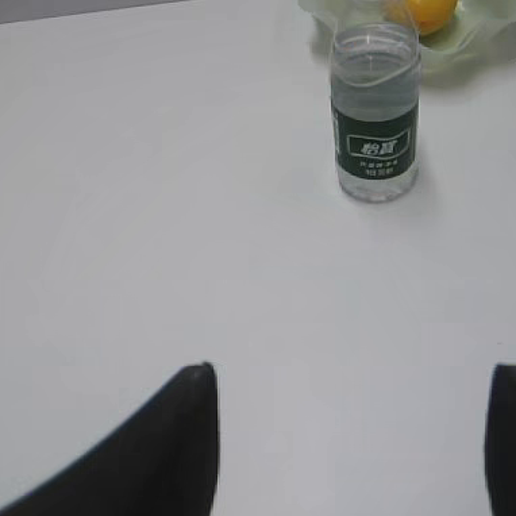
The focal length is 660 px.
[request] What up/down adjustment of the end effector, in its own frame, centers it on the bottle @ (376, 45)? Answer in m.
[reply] up 0.038 m
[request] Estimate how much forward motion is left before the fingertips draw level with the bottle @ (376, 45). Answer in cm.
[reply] around 31.4 cm
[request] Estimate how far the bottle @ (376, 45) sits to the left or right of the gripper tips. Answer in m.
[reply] right 0.020 m
